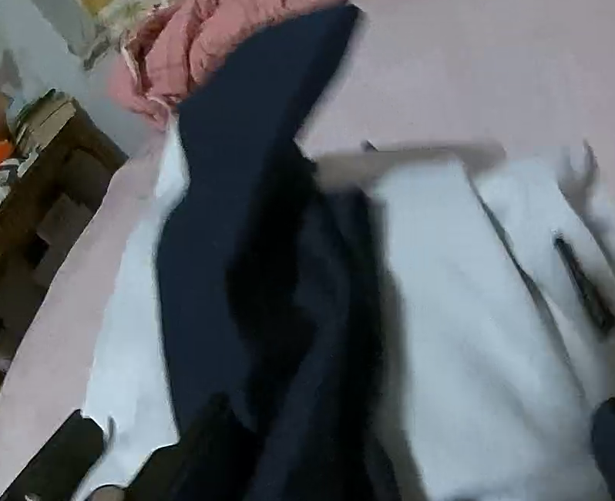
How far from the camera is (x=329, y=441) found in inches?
3.90

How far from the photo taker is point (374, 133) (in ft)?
1.090

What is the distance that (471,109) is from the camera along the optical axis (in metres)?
0.273

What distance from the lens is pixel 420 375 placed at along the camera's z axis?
0.114m

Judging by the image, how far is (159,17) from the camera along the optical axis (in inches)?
39.64

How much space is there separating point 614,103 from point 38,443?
23.07 inches

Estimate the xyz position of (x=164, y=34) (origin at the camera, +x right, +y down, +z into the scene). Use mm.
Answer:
(-334, -462, 929)

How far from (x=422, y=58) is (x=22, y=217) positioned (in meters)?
1.350

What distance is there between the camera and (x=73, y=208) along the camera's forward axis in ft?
5.349

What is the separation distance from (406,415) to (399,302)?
31mm

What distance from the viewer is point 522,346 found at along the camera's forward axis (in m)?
0.105

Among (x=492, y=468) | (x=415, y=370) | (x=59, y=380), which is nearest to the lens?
(x=492, y=468)

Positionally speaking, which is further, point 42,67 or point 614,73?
point 42,67

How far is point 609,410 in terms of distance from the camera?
0.266 ft

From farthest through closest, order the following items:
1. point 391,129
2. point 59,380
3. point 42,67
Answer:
point 42,67 > point 59,380 > point 391,129

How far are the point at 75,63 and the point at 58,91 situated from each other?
0.134 metres

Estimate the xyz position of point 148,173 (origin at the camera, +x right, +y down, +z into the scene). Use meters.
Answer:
(-0.292, -0.137, 0.817)

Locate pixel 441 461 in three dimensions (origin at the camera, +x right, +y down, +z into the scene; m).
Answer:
(0.030, 0.050, 0.101)

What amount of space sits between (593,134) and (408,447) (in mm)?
175

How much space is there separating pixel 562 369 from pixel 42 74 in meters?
1.839

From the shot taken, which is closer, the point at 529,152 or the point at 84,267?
the point at 529,152

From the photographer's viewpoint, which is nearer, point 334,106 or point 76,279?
point 334,106

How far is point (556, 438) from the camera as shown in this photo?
0.092 m
